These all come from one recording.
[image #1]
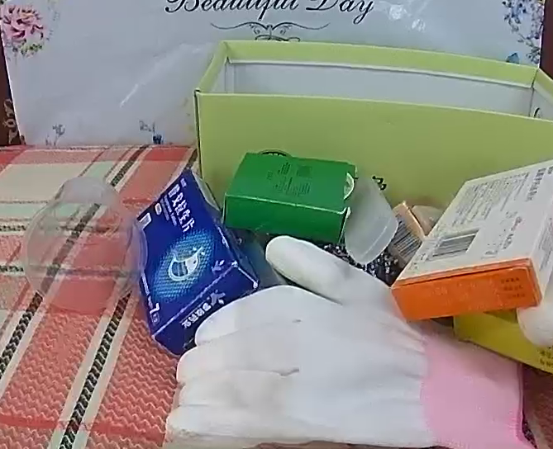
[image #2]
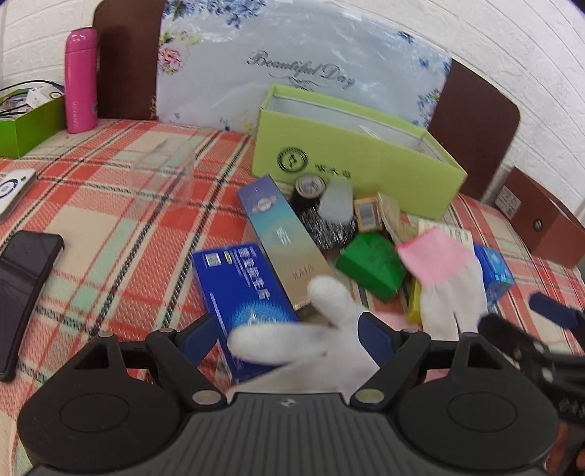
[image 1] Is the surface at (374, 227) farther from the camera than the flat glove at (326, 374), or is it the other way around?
the surface at (374, 227)

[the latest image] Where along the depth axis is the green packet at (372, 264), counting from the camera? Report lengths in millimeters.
239 mm

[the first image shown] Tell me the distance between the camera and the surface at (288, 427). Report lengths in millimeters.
212 mm

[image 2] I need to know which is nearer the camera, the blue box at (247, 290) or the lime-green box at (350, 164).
the blue box

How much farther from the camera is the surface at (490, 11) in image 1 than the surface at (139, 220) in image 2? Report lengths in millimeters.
256 mm

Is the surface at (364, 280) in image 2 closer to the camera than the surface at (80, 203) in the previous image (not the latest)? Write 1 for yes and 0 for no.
1

